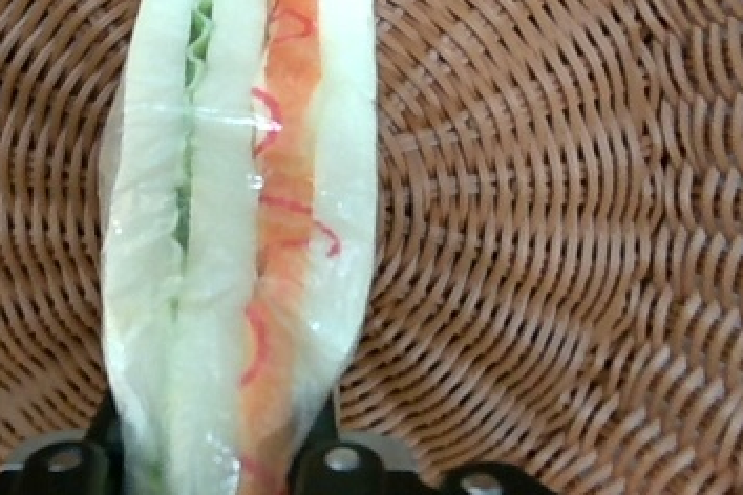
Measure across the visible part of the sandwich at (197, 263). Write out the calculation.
True span ≈ 4.7 cm
Edge pixels: (101, 263), (374, 263)
Span in the image = 374 - 101 = 273 px
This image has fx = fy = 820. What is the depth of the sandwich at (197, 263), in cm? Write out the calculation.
Distance = focal length * true span / span in the image = 820 * 4.7 / 273 = 14.1 cm
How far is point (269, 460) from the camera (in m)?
0.125
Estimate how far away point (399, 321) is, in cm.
23.3
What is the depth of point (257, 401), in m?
0.128
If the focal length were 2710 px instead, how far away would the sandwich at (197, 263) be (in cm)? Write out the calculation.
Distance = focal length * true span / span in the image = 2710 * 4.7 / 273 = 46.7 cm
